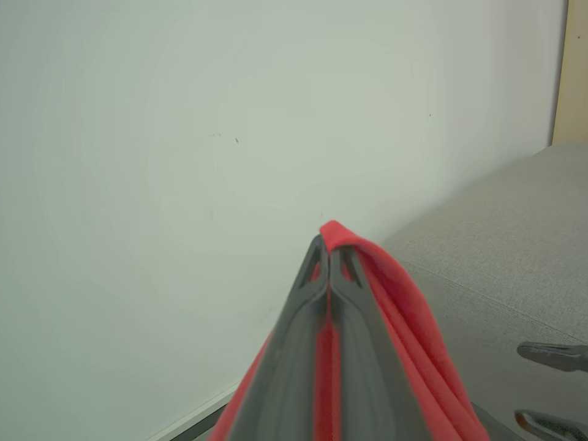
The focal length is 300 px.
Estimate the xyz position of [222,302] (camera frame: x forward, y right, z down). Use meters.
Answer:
(0.619, -0.145, 0.169)

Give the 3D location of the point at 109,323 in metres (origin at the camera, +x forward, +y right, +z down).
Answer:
(0.522, -0.313, 0.176)

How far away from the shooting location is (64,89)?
1.413 ft

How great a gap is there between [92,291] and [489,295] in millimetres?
645

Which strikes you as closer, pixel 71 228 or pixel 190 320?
pixel 71 228

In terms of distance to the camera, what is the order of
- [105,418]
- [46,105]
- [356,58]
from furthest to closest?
[356,58] > [105,418] > [46,105]

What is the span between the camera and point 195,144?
0.531m

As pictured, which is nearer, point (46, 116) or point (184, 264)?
point (46, 116)

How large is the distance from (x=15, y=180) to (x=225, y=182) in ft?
0.958

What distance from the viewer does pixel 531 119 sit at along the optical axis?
1.141 metres

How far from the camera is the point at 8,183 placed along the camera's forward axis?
0.423m

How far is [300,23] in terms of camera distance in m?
0.570

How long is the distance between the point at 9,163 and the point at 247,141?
34.2 centimetres

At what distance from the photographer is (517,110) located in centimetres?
106.3

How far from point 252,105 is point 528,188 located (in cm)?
70.0

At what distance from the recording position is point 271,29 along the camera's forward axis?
54.6cm

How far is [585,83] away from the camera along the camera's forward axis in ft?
3.314
